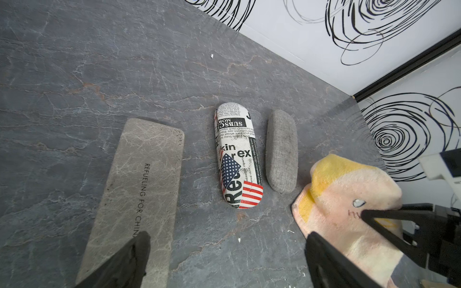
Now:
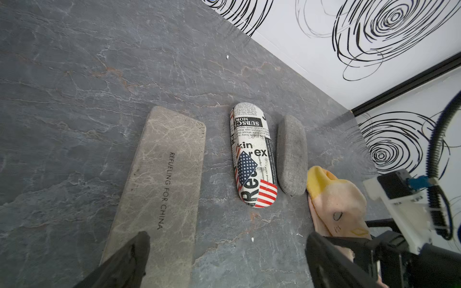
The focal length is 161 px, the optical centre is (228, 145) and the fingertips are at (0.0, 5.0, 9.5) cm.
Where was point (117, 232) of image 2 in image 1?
[91, 247]
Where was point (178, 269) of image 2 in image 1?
[154, 277]
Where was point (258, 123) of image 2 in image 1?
[241, 123]
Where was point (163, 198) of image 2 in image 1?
[138, 210]
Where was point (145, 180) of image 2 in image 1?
[119, 194]
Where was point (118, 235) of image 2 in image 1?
[92, 249]
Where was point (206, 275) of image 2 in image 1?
[190, 278]
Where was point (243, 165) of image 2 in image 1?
[225, 168]
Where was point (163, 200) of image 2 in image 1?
[138, 212]
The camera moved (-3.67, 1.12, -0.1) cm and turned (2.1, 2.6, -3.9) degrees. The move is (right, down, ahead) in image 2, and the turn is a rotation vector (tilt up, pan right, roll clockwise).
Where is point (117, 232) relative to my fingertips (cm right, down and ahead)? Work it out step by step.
Match in image 1: (91, 247)
Lens distortion: small
With the camera's turn undone = (91, 247) rotated by (-2.1, -2.6, 3.9) degrees = (67, 250)
Parallax in x = 67 - 117 = -50 px
Pixels from centre = 67 - 228 = -161 px
Depth = (focal length × move right - pixels from centre × move ahead) / parallax = (161 × (-3.67) - (-161) × (-0.1)) / (-50) = (-590.87 - 16.1) / (-50) = -606.97 / (-50) = 12.1 cm
Right of the camera ≈ -8.4 cm
Down from the camera ≈ 6.1 cm
From the fingertips = (right, down, depth) - fingertips = (-8.4, 6.1, 12.1) - (0.0, 5.0, 9.5) = (-8.4, 1.1, 2.6) cm
Between the fingers? no
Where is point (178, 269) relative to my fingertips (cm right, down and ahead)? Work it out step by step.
Match in image 1: (154, 277)
Lens distortion: small
With the camera's turn undone = (154, 277) rotated by (-2.1, -2.6, 3.9) degrees = (133, 285)
Parallax in x = 133 - 178 = -45 px
Pixels from centre = 133 - 228 = -95 px
Depth = (focal length × move right - pixels from centre × move ahead) / parallax = (161 × (-3.67) - (-95) × (-0.1)) / (-45) = (-590.87 - 9.5) / (-45) = -600.37 / (-45) = 13.3 cm
Right of the camera ≈ -4.2 cm
Down from the camera ≈ 9.6 cm
From the fingertips = (right, down, depth) - fingertips = (-4.2, 9.6, 13.3) - (0.0, 5.0, 9.5) = (-4.2, 4.6, 3.8) cm
Between the fingers? no
